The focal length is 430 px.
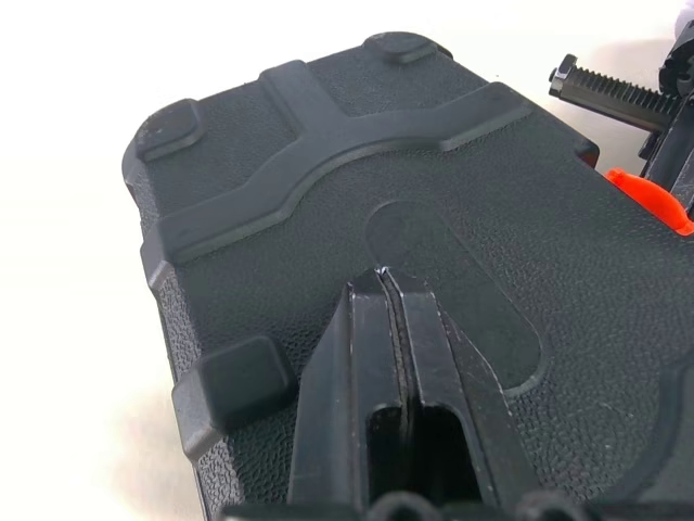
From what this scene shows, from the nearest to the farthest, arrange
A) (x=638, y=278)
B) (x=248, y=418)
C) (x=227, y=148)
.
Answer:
(x=248, y=418) < (x=638, y=278) < (x=227, y=148)

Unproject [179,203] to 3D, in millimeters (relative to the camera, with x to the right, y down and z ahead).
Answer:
(-54, -19, 138)

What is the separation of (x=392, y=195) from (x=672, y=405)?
0.275ft

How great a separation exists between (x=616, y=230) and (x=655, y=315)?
28mm

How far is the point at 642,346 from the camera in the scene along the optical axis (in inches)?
3.99

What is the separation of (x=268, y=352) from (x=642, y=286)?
99 millimetres

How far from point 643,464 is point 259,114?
0.503ft

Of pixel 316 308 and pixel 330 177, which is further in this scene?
pixel 330 177

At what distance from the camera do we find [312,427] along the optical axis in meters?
0.06

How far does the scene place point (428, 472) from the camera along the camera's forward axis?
0.208 feet

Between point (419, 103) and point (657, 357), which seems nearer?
point (657, 357)

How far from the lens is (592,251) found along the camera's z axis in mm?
119

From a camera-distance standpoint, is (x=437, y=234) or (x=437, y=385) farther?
(x=437, y=234)

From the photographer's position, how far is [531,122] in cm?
14.2

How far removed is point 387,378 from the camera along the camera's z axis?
0.06 m

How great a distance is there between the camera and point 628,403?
93mm

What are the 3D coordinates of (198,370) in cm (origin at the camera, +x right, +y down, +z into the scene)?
(-3.4, 2.5, 9.8)

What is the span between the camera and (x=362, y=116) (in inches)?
5.89

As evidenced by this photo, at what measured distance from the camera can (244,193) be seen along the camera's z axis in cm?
13.4

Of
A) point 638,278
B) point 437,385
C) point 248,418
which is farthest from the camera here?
point 638,278

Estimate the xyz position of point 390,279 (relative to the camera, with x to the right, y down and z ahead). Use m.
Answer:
(0.011, 0.005, 0.109)

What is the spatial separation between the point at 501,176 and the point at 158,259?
0.342 ft
